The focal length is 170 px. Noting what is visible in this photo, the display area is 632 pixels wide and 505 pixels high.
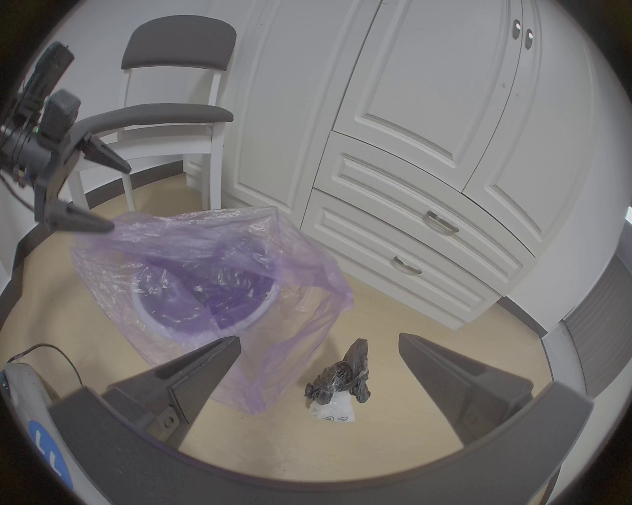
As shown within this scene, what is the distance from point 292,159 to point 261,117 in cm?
19.1

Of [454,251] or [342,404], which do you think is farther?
[454,251]

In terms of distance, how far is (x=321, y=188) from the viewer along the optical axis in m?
0.522

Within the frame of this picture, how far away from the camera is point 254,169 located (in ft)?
1.919

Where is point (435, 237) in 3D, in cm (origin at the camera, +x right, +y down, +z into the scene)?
(35.4, -4.6, 44.1)

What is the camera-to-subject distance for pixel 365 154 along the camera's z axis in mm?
417

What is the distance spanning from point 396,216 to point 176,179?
1.251m

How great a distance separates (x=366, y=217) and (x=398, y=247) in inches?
5.51

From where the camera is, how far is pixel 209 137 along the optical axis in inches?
10.76

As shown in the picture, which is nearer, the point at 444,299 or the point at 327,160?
the point at 327,160

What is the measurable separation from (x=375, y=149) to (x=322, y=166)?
0.532 ft

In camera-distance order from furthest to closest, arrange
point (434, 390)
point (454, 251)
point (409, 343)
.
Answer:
point (454, 251) > point (409, 343) > point (434, 390)

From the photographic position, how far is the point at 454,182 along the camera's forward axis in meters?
0.356

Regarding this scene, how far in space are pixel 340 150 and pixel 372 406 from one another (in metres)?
0.686

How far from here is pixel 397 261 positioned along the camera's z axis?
0.537 metres

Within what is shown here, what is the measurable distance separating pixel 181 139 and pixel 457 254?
0.761 meters

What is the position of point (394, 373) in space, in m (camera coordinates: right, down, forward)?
(0.227, 0.350, 0.403)

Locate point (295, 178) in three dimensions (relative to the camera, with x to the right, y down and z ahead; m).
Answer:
(-0.071, -0.251, 0.542)

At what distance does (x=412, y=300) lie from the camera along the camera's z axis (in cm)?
60.0

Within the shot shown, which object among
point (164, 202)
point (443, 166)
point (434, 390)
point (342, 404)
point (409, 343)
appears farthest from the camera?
point (164, 202)

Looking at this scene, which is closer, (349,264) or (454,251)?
(454,251)

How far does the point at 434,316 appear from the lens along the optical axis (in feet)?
1.944

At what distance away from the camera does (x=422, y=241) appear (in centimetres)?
46.8
